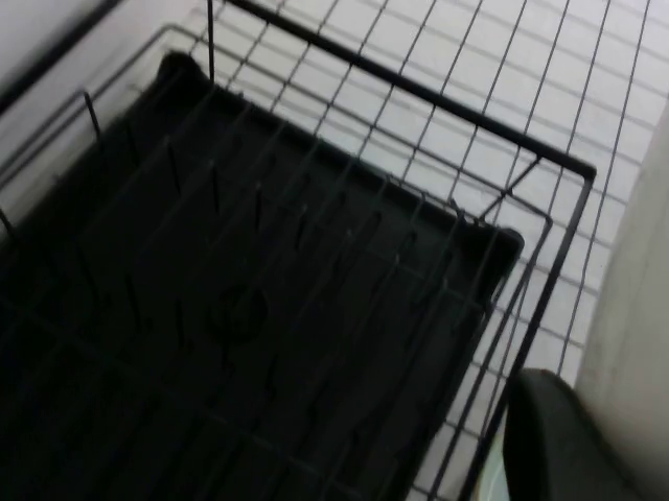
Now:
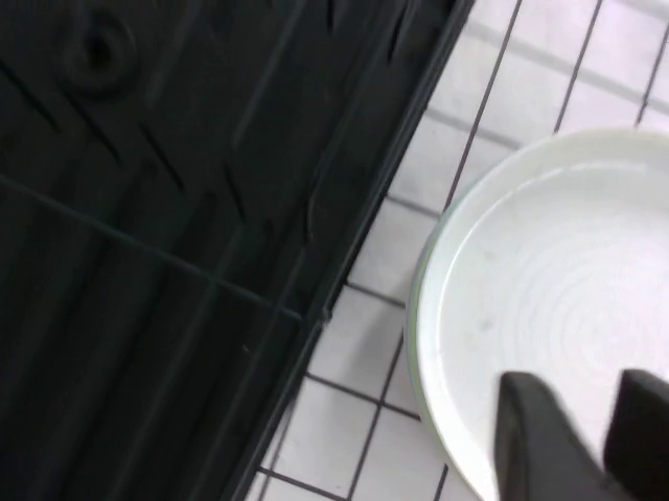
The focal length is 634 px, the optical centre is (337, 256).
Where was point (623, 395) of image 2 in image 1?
on the gripper
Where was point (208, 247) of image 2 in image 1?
[313, 458]
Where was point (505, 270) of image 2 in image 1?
hidden
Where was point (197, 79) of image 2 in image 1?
[309, 325]
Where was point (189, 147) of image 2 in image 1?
[301, 376]
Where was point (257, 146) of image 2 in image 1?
[351, 378]
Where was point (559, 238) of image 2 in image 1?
hidden
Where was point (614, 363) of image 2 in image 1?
out of view
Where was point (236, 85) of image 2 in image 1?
[337, 330]
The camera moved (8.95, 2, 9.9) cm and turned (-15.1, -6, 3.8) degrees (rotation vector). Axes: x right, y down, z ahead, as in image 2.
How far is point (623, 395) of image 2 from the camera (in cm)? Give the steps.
In image 1: it moves with the camera, so can't triangulate
Depth by eye ≈ 11.4 cm
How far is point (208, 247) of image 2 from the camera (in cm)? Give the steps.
In image 1: (313, 458)
Lens distortion: small
Without the rotation = (313, 458) rotated by (15.1, 6, -3.8) degrees = (387, 284)
Disparity in x = 387 − 208 = 179 px
Pixels from centre = 387 − 337 = 50 px
Depth = (focal length × move right − pixels from centre × move ahead) ÷ disparity = (634 × 8.95 − 50 × 9.9) ÷ 179 = (5674.3 − 495) ÷ 179 = 5179.3 ÷ 179 = 28.9 cm
